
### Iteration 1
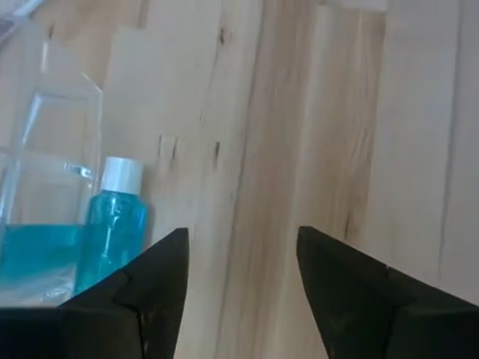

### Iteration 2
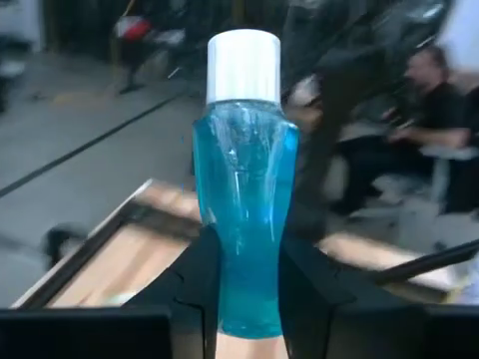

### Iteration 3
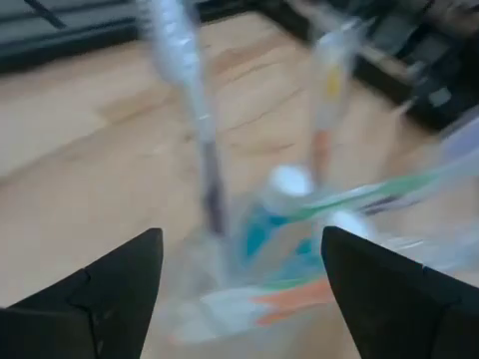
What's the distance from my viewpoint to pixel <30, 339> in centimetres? 3.9
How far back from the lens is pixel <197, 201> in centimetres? 26.7
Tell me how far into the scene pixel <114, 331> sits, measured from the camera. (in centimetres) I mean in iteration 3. 6.5
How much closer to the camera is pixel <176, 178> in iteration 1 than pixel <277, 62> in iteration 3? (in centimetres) 29.0
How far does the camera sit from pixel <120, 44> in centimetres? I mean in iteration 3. 36.9
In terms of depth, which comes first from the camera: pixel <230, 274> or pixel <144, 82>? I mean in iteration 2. pixel <230, 274>
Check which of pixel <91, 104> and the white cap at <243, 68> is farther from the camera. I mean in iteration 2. pixel <91, 104>
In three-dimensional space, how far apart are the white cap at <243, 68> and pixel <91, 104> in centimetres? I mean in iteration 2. 422.9
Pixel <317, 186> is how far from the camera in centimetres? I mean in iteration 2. 56.7
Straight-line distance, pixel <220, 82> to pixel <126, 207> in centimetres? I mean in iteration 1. 9.8
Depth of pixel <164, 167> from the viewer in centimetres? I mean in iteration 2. 277.3
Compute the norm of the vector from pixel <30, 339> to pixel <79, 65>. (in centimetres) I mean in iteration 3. 34.4
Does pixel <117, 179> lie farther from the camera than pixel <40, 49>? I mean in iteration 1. No
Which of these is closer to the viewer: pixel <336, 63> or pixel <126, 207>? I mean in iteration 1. pixel <126, 207>
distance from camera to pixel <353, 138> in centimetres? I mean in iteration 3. 42.5
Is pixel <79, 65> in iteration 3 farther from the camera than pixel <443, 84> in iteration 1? Yes
